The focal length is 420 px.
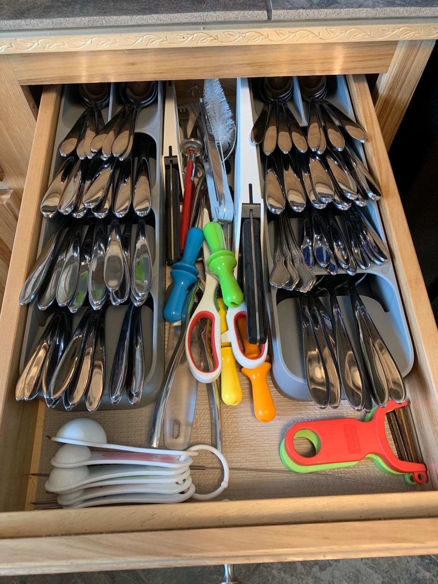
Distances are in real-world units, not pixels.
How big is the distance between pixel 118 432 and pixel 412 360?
0.34 m

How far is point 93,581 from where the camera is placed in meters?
0.61

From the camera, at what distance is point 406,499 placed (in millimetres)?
380

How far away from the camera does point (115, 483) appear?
0.44 meters

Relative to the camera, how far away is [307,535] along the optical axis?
0.35 m

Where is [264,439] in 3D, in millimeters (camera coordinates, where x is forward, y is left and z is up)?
(486, -54, -172)

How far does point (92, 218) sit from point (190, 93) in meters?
0.34

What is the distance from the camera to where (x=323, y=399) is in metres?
0.43

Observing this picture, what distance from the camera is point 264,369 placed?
0.50m

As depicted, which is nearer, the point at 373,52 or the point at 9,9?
the point at 9,9

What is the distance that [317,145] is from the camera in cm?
55

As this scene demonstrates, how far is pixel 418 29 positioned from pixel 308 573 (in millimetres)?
744

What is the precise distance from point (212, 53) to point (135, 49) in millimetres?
92

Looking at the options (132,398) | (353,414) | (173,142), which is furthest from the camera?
(173,142)

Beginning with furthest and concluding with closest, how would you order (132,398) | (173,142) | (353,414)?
(173,142)
(353,414)
(132,398)

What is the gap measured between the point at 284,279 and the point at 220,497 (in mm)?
251

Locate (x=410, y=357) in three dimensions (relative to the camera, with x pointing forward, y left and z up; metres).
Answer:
(0.46, -0.21, -0.07)

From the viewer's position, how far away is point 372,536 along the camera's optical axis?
35 centimetres

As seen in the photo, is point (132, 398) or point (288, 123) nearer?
point (132, 398)

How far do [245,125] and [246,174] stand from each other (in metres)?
0.09

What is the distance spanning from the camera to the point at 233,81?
2.28 feet

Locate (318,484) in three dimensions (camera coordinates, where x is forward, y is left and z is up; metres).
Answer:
(0.46, -0.11, -0.21)

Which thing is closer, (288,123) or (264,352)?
(264,352)
